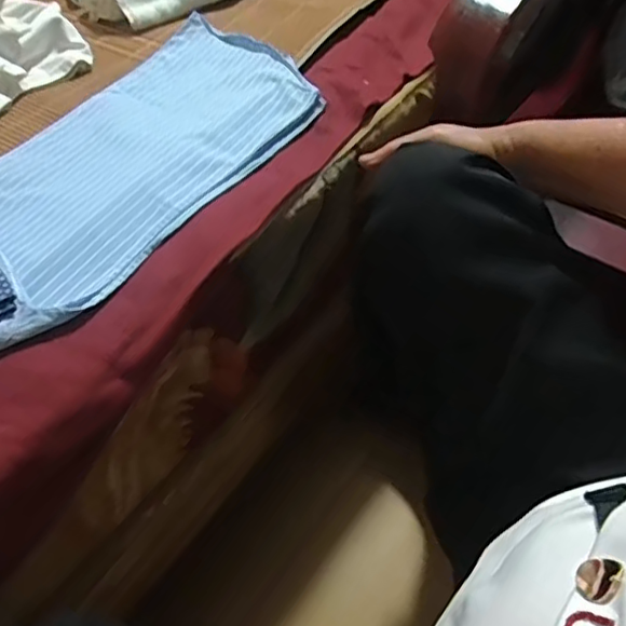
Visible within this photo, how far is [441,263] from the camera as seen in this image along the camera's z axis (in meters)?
0.453

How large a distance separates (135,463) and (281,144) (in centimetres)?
34.0

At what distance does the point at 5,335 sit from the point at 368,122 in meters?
0.418

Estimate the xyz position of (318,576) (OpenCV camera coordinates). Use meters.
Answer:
(0.006, 0.292, 0.703)

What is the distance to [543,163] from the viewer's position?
492 mm

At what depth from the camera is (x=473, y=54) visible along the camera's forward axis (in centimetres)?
61.6

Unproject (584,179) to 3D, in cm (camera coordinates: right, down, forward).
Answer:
(20.0, -9.8, 47.5)

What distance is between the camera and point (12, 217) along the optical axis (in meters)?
0.589

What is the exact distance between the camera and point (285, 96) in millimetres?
680

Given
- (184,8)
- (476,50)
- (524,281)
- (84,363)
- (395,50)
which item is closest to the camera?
(524,281)

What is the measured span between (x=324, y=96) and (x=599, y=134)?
0.325 meters

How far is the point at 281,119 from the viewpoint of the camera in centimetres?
66.0

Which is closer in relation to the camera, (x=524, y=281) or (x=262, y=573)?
(x=524, y=281)

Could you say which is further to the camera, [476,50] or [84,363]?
[476,50]

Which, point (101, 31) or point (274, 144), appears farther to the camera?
point (101, 31)

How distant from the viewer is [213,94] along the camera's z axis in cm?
70.6

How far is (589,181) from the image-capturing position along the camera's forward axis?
1.550ft

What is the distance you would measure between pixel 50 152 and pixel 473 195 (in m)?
0.441

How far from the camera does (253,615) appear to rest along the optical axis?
0.654m

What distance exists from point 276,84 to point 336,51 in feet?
0.306

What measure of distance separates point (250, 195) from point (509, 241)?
254mm

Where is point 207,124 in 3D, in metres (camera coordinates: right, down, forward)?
(-0.109, -0.194, 0.664)

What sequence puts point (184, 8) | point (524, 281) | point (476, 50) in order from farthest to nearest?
1. point (184, 8)
2. point (476, 50)
3. point (524, 281)
